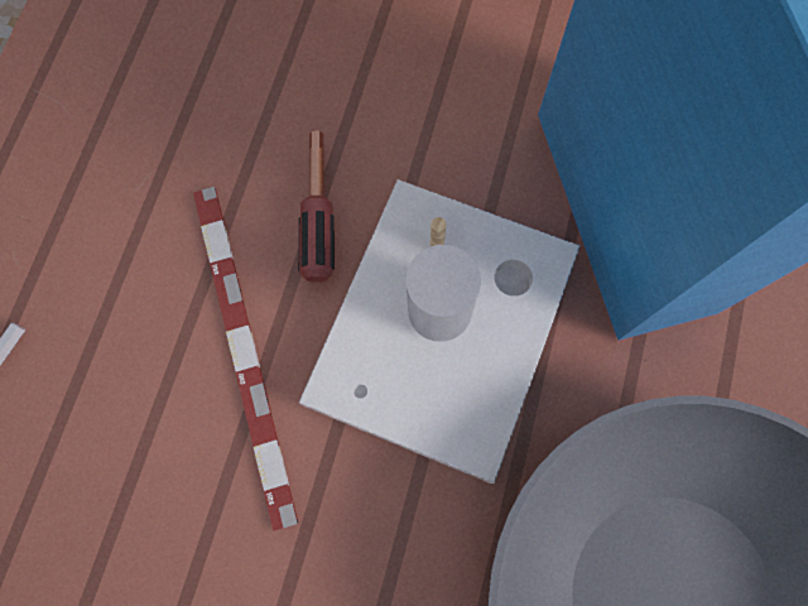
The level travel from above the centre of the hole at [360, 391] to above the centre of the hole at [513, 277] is 9.1 centimeters.
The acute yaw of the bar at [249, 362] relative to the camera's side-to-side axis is 73°.
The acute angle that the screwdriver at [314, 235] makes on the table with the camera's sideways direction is 88°.
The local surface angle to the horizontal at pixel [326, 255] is 51°.
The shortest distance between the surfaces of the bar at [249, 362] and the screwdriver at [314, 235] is 3.2 centimeters.
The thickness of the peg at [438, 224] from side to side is 0.7 centimeters.
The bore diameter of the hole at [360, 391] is 0.7 centimeters.
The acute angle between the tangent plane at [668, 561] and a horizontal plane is 0°.
